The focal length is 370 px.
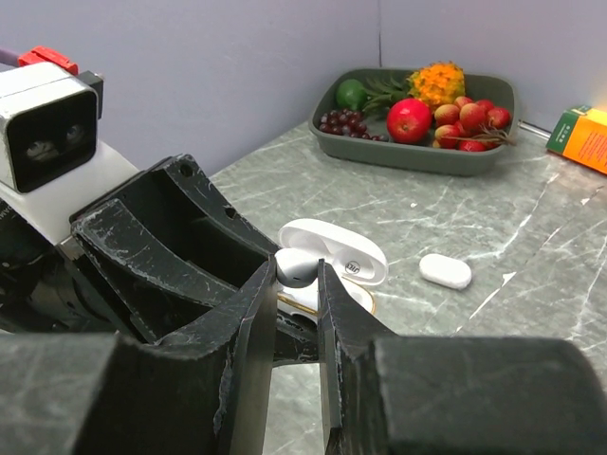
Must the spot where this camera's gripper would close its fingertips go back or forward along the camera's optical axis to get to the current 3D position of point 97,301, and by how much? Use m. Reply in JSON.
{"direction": "forward", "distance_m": 0.029}

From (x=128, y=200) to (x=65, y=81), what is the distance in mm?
56

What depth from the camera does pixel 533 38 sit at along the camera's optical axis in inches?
24.70

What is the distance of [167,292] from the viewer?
0.16 metres

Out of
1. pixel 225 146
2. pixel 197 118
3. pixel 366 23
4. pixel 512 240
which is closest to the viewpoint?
pixel 512 240

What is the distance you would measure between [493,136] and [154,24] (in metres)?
0.55

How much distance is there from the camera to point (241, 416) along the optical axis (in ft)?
0.26

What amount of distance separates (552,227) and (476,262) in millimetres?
130

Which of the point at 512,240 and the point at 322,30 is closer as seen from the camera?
the point at 512,240

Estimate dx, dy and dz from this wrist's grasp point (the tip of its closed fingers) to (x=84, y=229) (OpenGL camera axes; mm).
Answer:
(-86, 17, 0)

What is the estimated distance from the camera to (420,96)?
0.69 metres

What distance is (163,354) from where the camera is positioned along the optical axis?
4.1cm

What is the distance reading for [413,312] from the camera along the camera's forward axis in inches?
18.92

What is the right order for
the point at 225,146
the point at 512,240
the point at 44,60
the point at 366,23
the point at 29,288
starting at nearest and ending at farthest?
the point at 44,60
the point at 29,288
the point at 512,240
the point at 225,146
the point at 366,23

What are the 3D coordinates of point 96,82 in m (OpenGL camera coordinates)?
(-0.098, 0.065, -0.169)

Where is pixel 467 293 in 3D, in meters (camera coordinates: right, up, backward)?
(0.206, -0.089, -0.488)

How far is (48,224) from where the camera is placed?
0.533 feet

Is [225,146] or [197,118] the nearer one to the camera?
[197,118]

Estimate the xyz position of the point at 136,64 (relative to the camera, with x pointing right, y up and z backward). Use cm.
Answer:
(-27.0, 24.8, -57.2)

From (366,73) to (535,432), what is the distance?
2.755ft

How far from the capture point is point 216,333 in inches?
3.13

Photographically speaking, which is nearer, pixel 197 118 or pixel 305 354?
pixel 305 354

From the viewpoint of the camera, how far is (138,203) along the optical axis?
182 mm

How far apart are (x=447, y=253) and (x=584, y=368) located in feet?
1.74

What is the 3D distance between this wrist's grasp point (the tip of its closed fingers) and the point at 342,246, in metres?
0.03

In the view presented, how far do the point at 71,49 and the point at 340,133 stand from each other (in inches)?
16.77

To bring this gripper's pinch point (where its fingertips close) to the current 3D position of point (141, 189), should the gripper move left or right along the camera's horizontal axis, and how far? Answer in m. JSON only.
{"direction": "left", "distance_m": 0.078}
